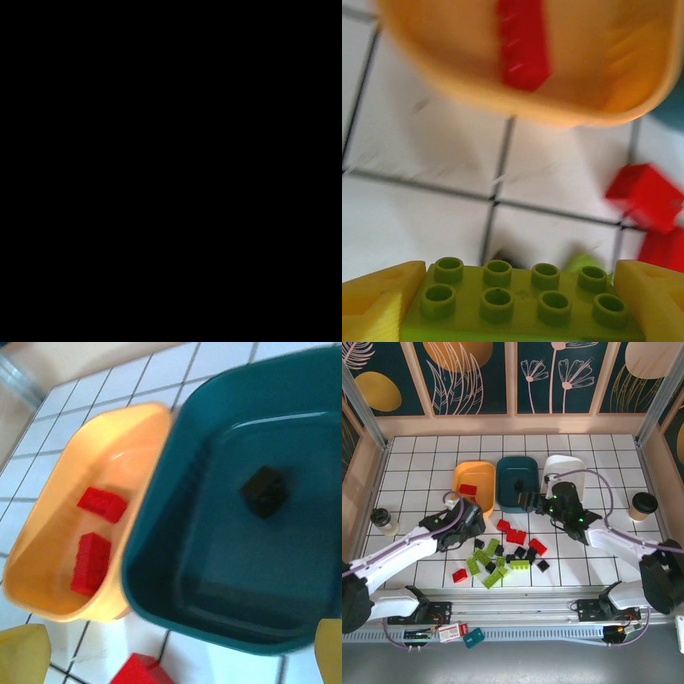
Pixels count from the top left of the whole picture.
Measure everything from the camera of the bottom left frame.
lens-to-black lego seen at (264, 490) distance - 0.244 meters.
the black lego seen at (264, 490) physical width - 0.040 meters.
